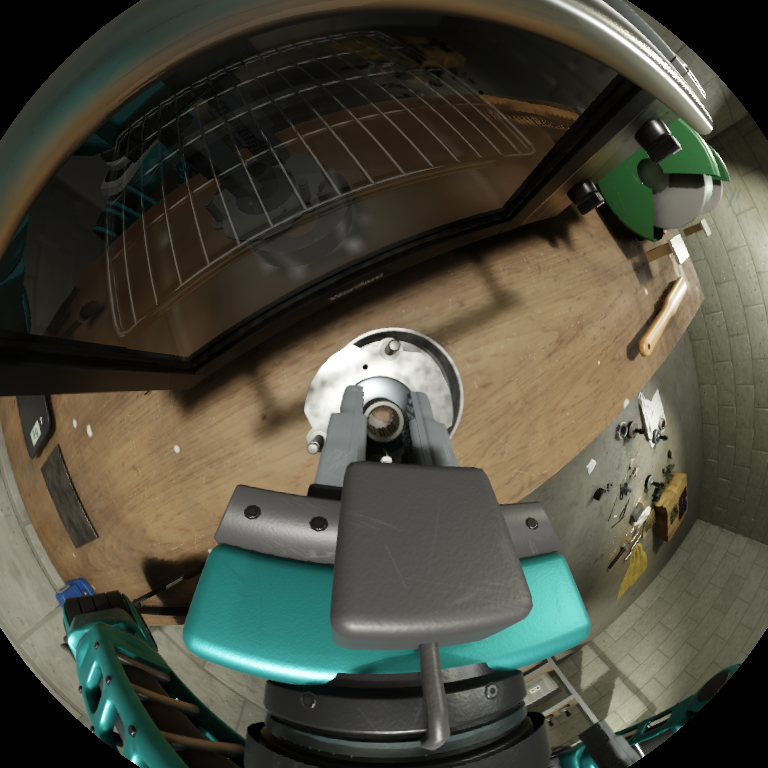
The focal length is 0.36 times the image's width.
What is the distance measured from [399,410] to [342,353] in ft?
0.18

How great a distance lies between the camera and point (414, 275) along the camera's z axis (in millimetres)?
242

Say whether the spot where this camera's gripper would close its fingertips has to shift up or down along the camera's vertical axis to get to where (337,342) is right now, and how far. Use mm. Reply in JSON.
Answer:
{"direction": "up", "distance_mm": 51}

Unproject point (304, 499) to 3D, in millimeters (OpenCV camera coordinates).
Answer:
(-21, 31, 67)

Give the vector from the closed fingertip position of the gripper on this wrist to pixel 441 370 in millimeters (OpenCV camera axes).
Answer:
(51, -26, 83)

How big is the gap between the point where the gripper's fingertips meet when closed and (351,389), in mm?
25

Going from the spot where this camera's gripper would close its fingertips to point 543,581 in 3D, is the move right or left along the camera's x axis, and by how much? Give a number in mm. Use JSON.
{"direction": "right", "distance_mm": 40}

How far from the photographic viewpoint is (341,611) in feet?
0.09

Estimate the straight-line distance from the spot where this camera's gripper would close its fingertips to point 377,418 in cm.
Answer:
8.4

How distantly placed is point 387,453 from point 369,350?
69 mm

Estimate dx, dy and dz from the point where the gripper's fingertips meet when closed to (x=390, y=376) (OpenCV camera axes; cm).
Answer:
(0.4, -1.9, 2.0)

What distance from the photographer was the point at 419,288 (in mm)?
243

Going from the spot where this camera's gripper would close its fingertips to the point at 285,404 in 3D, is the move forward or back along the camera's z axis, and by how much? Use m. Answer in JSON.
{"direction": "forward", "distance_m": 0.076}

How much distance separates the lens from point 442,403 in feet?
0.59

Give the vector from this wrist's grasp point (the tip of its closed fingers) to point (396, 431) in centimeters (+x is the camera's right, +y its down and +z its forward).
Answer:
(0.7, 1.2, -0.6)

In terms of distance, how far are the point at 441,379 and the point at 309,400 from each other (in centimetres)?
8.8

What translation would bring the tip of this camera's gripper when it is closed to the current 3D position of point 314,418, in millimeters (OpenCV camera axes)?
(-45, 8, 16)

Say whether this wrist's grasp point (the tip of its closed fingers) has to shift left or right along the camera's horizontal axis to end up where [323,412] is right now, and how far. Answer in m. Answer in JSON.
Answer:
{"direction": "left", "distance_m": 0.039}

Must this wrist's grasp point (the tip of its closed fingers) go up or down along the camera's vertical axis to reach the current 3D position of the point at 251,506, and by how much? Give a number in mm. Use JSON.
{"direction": "down", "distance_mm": 18}

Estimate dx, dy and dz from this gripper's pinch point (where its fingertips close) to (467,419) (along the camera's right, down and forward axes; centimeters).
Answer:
(7.8, 1.9, 8.9)
